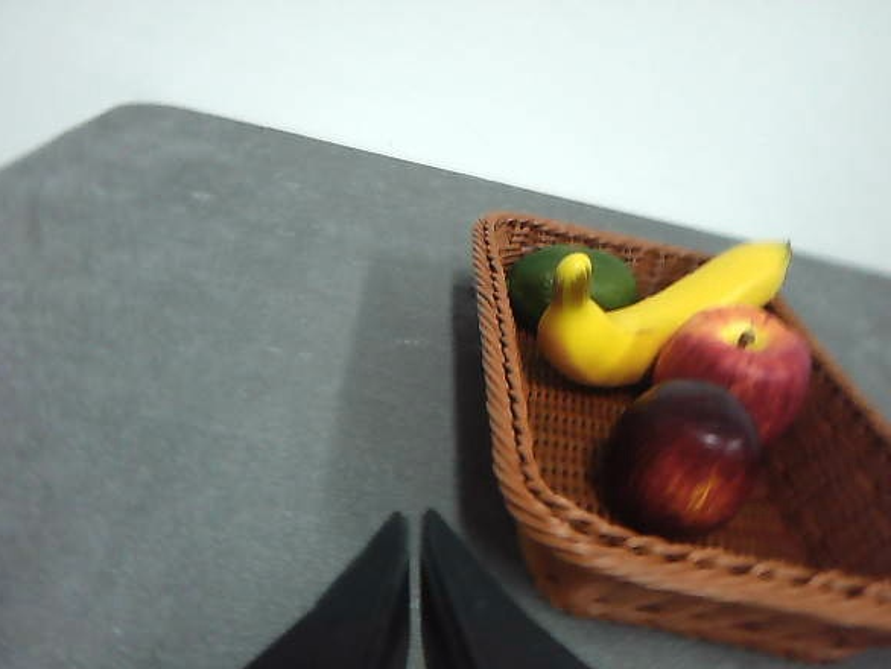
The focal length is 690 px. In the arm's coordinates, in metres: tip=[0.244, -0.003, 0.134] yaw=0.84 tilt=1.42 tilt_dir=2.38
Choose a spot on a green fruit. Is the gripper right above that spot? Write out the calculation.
Green fruit: at (531, 274)
Where the gripper would land: below the image
Offset right in the image ≈ 0.080 m
Offset up in the image ≈ 0.290 m
Image right, in the arm's axes = (cos(yaw), sin(yaw)) = (cos(0.84), sin(0.84)) = (0.667, 0.745)
Image up, in the arm's axes = (-sin(yaw), cos(yaw)) = (-0.745, 0.667)
Move = offset right × image right + offset up × image up = 0.080 × (0.667, 0.745) + 0.290 × (-0.745, 0.667) = (-0.163, 0.253) m
Target = tip + move = (0.244, -0.003) + (-0.163, 0.253) = (0.081, 0.250) m
Distance to move = √((-0.163)² + 0.253²) = 0.301 m
Lined up (within 0.02 m)? 0.301 ≥ 0.02, so no
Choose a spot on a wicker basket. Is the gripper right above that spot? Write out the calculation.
Wicker basket: at (791, 581)
Where the gripper would land: below the image
Offset right in the image ≈ 0.134 m
Offset up in the image ≈ 0.066 m
Image right, in the arm's axes = (cos(yaw), sin(yaw)) = (cos(0.84), sin(0.84)) = (0.667, 0.745)
Image up, in the arm's axes = (-sin(yaw), cos(yaw)) = (-0.745, 0.667)
Move = offset right × image right + offset up × image up = 0.134 × (0.667, 0.745) + 0.066 × (-0.745, 0.667) = (0.040, 0.144) m
Target = tip + move = (0.244, -0.003) + (0.040, 0.144) = (0.284, 0.141) m
Distance to move = √(0.040² + 0.144²) = 0.149 m
Lined up (within 0.02 m)? 0.149 ≥ 0.02, so no
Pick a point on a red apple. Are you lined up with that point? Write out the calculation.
Red apple: at (741, 348)
Where the gripper would land: below the image
Offset right in the image ≈ 0.165 m
Offset up in the image ≈ 0.198 m
Image right, in the arm's axes = (cos(yaw), sin(yaw)) = (cos(0.84), sin(0.84)) = (0.667, 0.745)
Image up, in the arm's axes = (-sin(yaw), cos(yaw)) = (-0.745, 0.667)
Move = offset right × image right + offset up × image up = 0.165 × (0.667, 0.745) + 0.198 × (-0.745, 0.667) = (-0.037, 0.255) m
Target = tip + move = (0.244, -0.003) + (-0.037, 0.255) = (0.207, 0.252) m
Distance to move = √((-0.037)² + 0.255²) = 0.258 m
Lined up (within 0.02 m)? 0.258 ≥ 0.02, so no
